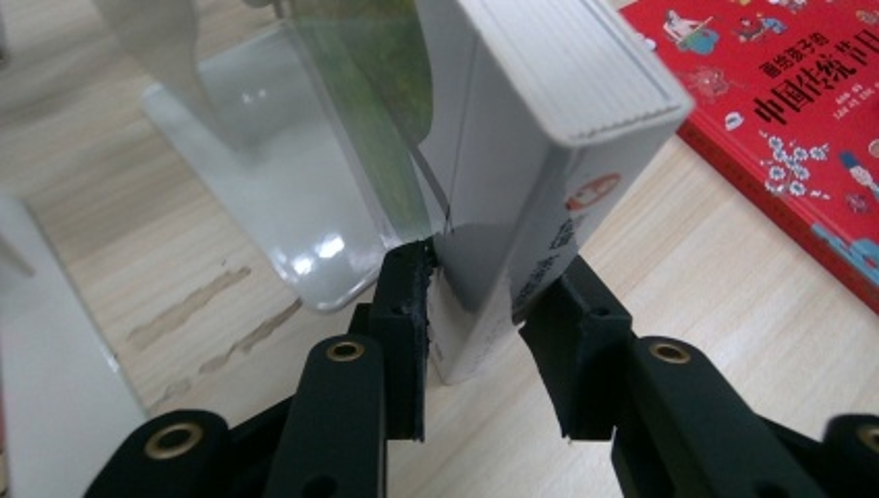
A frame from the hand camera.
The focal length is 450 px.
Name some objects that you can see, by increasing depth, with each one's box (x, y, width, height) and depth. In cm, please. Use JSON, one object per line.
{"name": "white plastic tray", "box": [143, 25, 253, 286], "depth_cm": 18.7}
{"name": "red book", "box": [620, 0, 259, 313], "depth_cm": 22.0}

